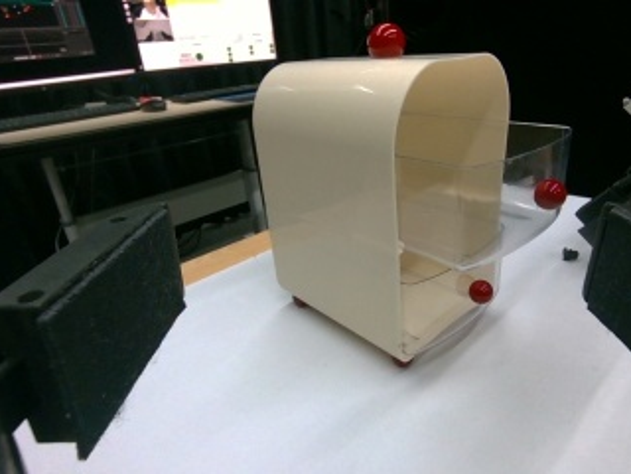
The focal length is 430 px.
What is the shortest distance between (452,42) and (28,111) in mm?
1461

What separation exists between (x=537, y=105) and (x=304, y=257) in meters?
1.140

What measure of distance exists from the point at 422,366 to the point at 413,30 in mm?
1502

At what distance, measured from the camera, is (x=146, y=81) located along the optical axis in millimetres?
1718

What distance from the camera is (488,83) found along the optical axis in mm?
299

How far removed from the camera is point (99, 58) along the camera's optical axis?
1.535m

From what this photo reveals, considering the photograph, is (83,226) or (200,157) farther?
(200,157)

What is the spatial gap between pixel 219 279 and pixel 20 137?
98.3cm

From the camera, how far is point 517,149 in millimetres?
301

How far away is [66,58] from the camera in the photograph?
1470 mm

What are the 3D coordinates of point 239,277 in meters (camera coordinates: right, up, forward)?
(-0.084, -0.045, 0.491)

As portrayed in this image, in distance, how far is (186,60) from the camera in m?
1.718

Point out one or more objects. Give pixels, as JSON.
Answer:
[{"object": "clear drawer", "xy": [515, 212]}]

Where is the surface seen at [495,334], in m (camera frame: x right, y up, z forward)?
(0.148, -0.080, 0.339)

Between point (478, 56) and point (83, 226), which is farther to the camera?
point (83, 226)

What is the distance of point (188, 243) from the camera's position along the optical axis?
227.7cm

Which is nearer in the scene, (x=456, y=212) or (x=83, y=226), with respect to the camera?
(x=456, y=212)

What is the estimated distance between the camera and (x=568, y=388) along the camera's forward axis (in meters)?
0.277
